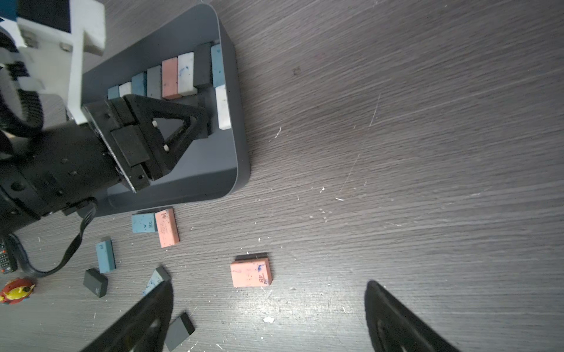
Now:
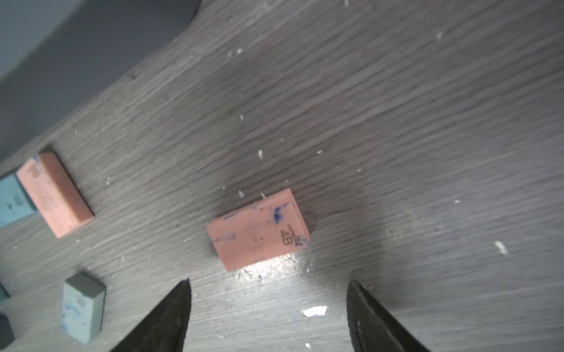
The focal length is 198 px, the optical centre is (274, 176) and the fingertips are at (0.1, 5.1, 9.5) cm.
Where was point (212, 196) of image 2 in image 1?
[235, 250]
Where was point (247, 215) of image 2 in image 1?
[247, 264]
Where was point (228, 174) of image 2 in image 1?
[244, 243]
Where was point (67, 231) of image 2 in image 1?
[167, 245]
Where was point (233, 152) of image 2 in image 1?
[249, 235]
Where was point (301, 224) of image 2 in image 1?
[268, 275]
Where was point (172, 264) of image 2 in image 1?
[209, 276]
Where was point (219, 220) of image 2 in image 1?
[236, 262]
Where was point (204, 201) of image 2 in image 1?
[231, 251]
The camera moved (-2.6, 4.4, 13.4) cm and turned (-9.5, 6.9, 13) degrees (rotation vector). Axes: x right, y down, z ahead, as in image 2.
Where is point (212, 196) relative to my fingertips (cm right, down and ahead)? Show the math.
Match in image 1: (235, 250)
Lens distortion: small, but non-square pixels can throw off triangulation
Depth by eye ≈ 10.3 cm
Right of the camera = (x − centre x) × depth ÷ focal length = (212 − 274) × 10.3 ÷ 198 = -3.2 cm
Down from the camera = (y − centre y) × depth ÷ focal length = (196 − 176) × 10.3 ÷ 198 = 1.0 cm
From the fingertips = (right, down, depth) − fingertips = (-3.2, 1.0, 10.3) − (0.1, 5.1, 9.5) = (-3.3, -4.1, 0.8) cm
If I closed now, would that point be between the fingertips? no
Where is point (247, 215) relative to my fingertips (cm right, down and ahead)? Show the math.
Match in image 1: (247, 264)
Lens distortion: small, but non-square pixels can throw off triangulation
Depth by eye ≈ 9.1 cm
Right of the camera = (x − centre x) × depth ÷ focal length = (247 − 274) × 9.1 ÷ 198 = -1.2 cm
Down from the camera = (y − centre y) × depth ÷ focal length = (215 − 176) × 9.1 ÷ 198 = 1.8 cm
From the fingertips = (right, down, depth) − fingertips = (-1.2, 1.8, 9.1) − (0.1, 5.1, 9.5) = (-1.3, -3.3, -0.4) cm
If I closed now, would that point be between the fingertips? no
